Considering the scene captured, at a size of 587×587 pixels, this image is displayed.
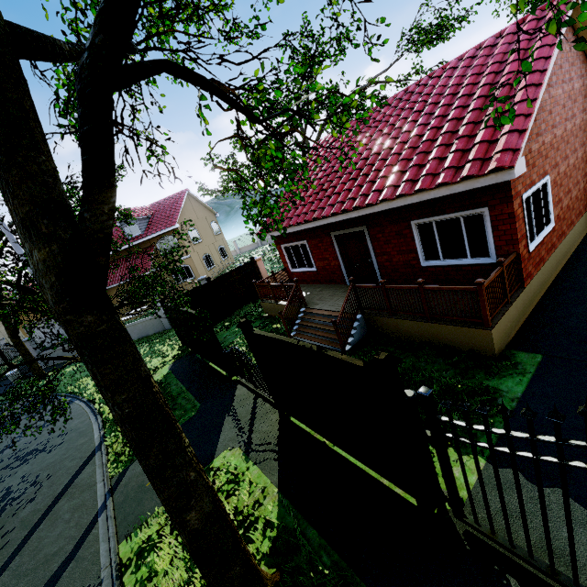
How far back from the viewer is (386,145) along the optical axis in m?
9.69

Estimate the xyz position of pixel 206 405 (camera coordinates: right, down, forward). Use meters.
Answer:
(-2.66, 3.45, 9.00)

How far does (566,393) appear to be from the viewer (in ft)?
16.6

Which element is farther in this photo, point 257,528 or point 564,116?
point 564,116

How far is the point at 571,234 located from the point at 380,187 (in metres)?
6.35

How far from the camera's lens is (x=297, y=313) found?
36.5ft

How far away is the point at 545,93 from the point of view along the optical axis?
739 centimetres

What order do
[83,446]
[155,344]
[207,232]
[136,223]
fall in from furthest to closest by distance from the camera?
[207,232] > [136,223] > [155,344] > [83,446]

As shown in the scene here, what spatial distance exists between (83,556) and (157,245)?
26.3 metres

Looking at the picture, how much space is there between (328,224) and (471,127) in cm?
520

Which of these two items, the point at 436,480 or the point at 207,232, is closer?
the point at 436,480

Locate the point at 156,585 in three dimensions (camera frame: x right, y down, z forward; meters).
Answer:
(-2.15, 4.59, 4.61)

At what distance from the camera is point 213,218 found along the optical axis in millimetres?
36000

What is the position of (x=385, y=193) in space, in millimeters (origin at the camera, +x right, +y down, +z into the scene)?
(2562, -2791, 8156)

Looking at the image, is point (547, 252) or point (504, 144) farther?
point (547, 252)

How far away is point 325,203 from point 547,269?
22.5 ft

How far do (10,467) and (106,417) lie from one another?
3290 mm

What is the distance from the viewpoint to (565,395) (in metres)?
5.01

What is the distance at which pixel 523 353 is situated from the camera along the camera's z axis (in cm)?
621

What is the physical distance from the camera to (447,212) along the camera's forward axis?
7.67m

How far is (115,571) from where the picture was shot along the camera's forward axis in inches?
205

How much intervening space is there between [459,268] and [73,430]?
1433 centimetres

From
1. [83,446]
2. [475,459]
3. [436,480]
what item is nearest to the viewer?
[475,459]
